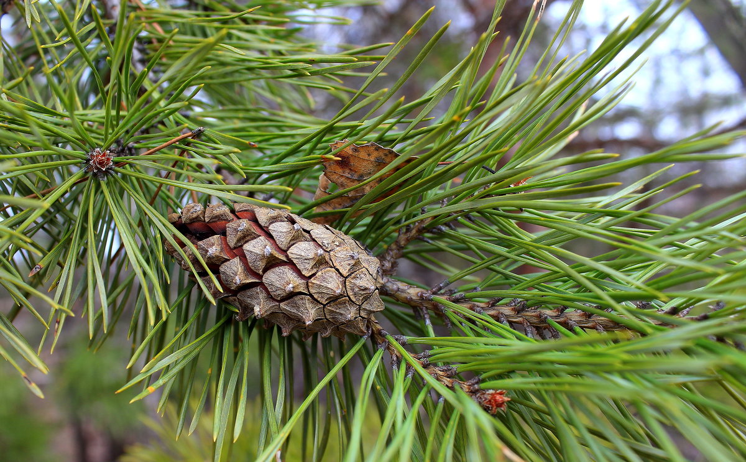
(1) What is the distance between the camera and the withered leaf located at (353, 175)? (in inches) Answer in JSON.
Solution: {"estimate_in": 4.8}
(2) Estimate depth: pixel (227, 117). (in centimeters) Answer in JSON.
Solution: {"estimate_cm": 15.9}
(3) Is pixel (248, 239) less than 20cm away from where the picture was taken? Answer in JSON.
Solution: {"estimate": true}
